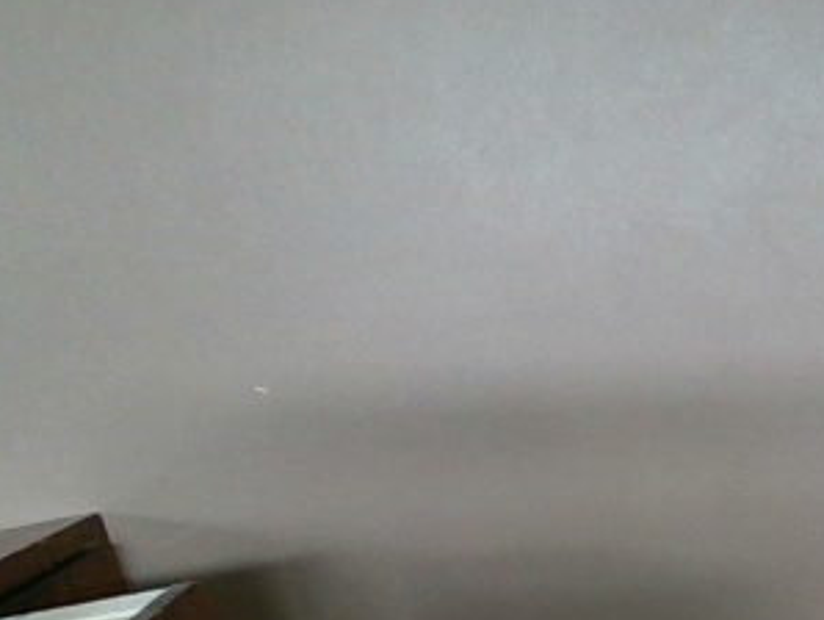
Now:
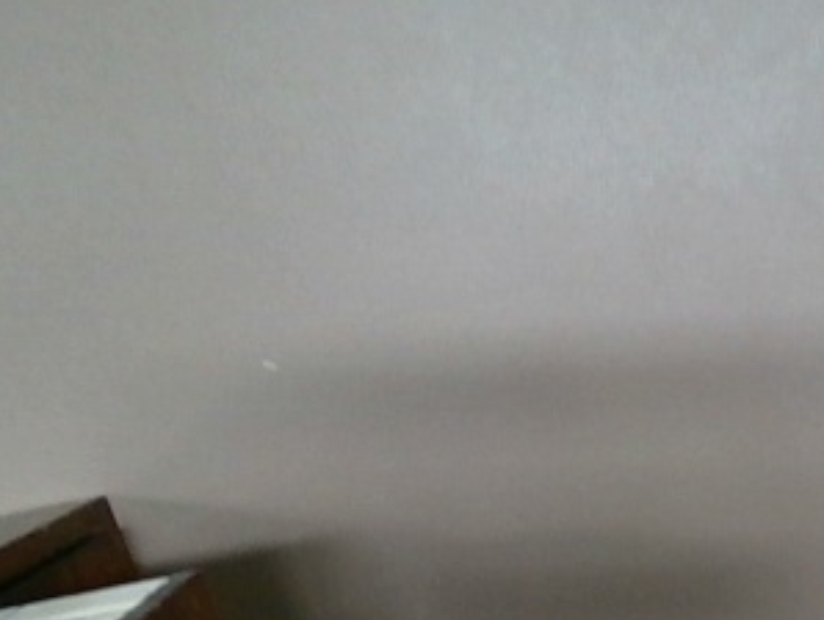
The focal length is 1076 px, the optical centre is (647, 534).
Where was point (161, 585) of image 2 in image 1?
[160, 594]
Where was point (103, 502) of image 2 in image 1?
[97, 519]
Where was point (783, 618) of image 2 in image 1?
out of view
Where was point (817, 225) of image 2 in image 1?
[782, 266]
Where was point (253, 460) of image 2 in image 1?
[244, 480]
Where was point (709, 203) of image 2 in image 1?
[681, 244]
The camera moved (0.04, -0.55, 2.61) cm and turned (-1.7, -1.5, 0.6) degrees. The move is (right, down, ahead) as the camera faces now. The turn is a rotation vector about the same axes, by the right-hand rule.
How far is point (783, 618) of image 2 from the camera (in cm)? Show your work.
Same point in image 1: out of view, so can't triangulate
Estimated depth ≈ 50.2 cm
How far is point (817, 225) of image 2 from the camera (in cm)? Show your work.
Same point in image 1: (782, 266)
Lens distortion: small
Without the rotation = (782, 266) rotated by (1.7, 1.5, -0.6) degrees = (809, 229)
Disparity in x = 809 - 817 = -8 px, too small to triangulate
Estimated depth ≈ 44.7 cm
